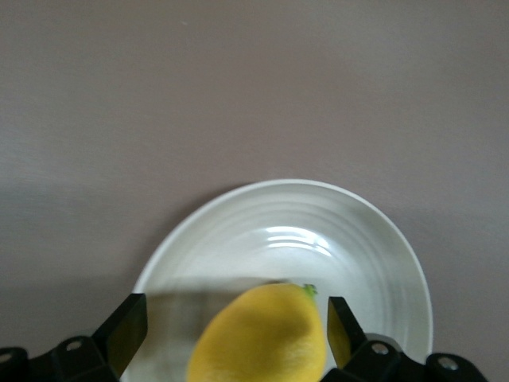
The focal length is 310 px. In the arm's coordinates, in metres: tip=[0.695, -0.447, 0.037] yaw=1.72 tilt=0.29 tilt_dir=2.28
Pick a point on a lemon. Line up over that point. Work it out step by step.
Lemon: at (266, 338)
Where the gripper would land: (237, 311)
Gap right in the picture ~ 0.009 m
Gap up in the picture ~ -0.006 m
Picture right, in the arm's axes = (cos(yaw), sin(yaw)) = (cos(1.72), sin(1.72)) = (-0.149, 0.989)
Picture up, in the arm's axes = (-sin(yaw), cos(yaw)) = (-0.989, -0.149)
Move = gap right * picture right + gap up * picture up = 0.009 * (-0.149, 0.989) + (-0.006) * (-0.989, -0.149) = (0.005, 0.010) m
New position = tip + move = (0.695, -0.447) + (0.005, 0.010) = (0.700, -0.437) m
Length of the move = sqrt(0.005**2 + 0.010**2) = 0.011 m
Lined up already (within 0.02 m)? 0.011 < 0.02, so yes
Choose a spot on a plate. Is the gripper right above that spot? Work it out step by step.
Plate: at (299, 231)
Where the gripper would land: (237, 311)
Gap right in the picture ~ 0.045 m
Gap up in the picture ~ 0.040 m
Picture right, in the arm's axes = (cos(yaw), sin(yaw)) = (cos(1.72), sin(1.72)) = (-0.149, 0.989)
Picture up, in the arm's axes = (-sin(yaw), cos(yaw)) = (-0.989, -0.149)
Move = gap right * picture right + gap up * picture up = 0.045 * (-0.149, 0.989) + 0.040 * (-0.989, -0.149) = (-0.046, 0.039) m
New position = tip + move = (0.695, -0.447) + (-0.046, 0.039) = (0.649, -0.408) m
Length of the move = sqrt((-0.046)**2 + 0.039**2) = 0.060 m
Lined up (within 0.02 m)? 0.060 >= 0.02, so no
